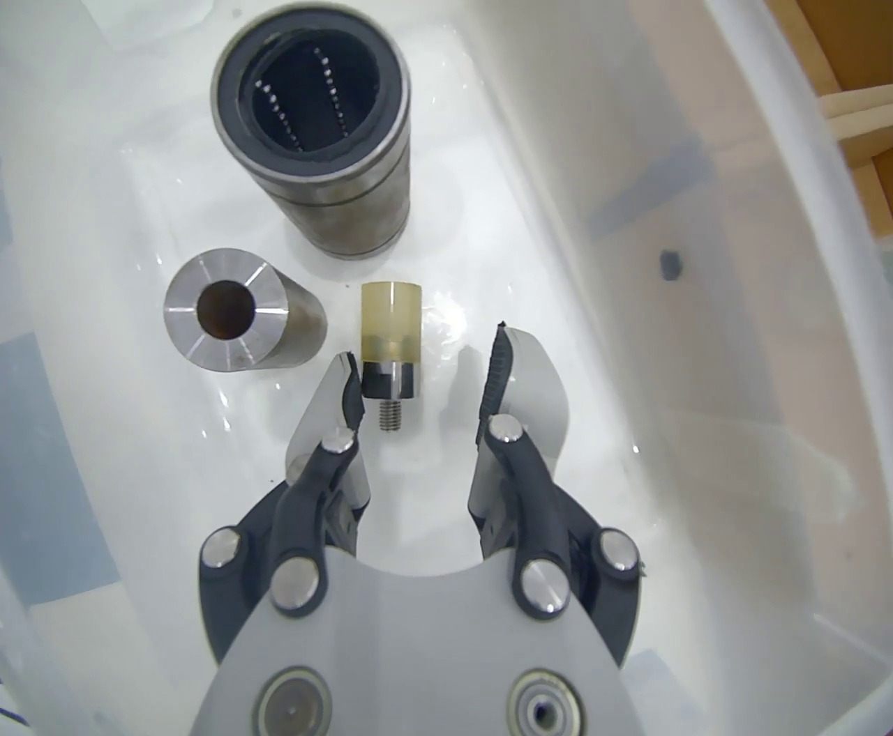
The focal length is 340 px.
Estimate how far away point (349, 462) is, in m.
0.083
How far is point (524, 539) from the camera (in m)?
0.064
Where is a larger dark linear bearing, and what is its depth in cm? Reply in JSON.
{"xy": [311, 85], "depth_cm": 9.5}
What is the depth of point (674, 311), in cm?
11.5
